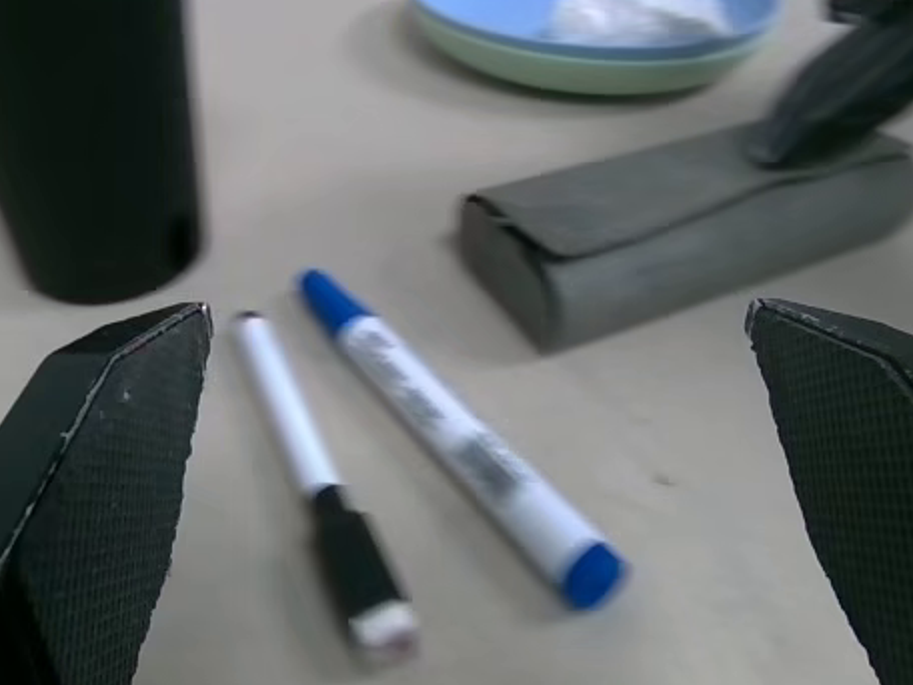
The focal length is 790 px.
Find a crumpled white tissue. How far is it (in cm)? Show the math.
Pixel: (639, 9)
Edges: (551, 13), (725, 13)
Size in pixels = 725 - 551 = 174 px
True size: about 7.8 cm
Distance from the camera = focal length * true size / size in pixels = 790 * 7.8 / 174 = 35.4 cm
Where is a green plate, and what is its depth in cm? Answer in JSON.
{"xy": [573, 71], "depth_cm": 35.2}
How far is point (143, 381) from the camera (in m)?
0.08
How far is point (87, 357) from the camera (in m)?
0.07
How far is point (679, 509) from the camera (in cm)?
18.3
